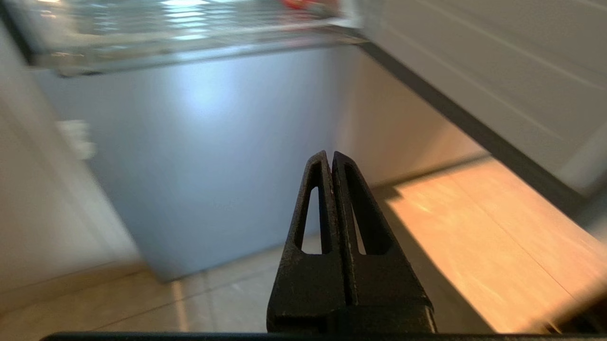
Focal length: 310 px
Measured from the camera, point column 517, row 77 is 0.332 m away.
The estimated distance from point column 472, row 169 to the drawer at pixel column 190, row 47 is 1.463 m.
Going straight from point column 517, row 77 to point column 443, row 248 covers 1.001 m.
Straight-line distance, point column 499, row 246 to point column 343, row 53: 1.025 m.
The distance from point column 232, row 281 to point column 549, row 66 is 1.023 m.
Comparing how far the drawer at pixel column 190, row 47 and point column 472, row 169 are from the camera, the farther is point column 472, row 169.
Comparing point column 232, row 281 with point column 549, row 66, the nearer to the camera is point column 549, row 66.
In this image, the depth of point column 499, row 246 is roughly 1.205 m.
